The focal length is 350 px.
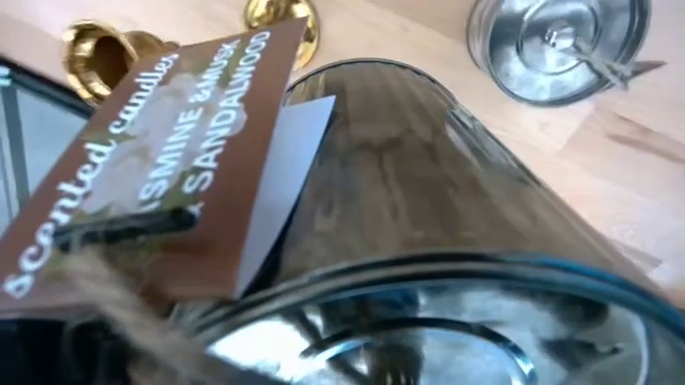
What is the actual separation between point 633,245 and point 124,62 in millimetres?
409

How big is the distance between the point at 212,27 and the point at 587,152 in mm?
338

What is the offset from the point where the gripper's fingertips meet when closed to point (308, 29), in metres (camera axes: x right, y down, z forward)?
(-0.037, -0.151, 0.175)

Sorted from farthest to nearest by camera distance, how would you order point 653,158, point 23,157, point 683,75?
point 23,157
point 653,158
point 683,75

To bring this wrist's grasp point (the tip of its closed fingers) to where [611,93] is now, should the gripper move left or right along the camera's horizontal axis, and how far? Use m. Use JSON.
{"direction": "right", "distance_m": 0.198}

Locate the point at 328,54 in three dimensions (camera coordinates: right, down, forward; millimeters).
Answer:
(-11, -116, 294)

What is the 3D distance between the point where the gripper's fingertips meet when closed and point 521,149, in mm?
243

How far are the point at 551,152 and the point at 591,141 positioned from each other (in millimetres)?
30

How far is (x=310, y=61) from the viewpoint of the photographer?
11.80 inches

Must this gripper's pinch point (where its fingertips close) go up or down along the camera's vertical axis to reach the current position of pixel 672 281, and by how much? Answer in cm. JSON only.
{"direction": "down", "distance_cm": 6.7}

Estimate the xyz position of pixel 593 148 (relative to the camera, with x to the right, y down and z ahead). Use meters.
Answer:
(0.209, -0.035, 0.285)

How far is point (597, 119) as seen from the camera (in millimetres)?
274

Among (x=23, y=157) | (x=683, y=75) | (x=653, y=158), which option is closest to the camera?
(x=683, y=75)

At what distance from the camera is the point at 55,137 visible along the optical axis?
0.400 meters

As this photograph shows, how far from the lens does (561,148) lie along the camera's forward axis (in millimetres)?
290

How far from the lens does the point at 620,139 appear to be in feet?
0.910

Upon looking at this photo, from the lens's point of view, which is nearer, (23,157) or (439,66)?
(439,66)

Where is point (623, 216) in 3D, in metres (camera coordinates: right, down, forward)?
(0.251, 0.023, 0.305)

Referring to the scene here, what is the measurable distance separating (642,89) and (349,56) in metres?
0.225

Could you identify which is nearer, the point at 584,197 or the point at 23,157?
the point at 584,197

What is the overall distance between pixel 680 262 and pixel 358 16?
0.360 metres

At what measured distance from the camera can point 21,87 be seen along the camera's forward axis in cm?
37.6

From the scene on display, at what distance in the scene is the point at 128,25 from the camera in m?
0.319

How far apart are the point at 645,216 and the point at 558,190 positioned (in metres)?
0.077

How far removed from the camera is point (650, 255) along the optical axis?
0.316 meters

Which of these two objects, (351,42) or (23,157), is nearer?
(351,42)

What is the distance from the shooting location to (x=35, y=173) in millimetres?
435
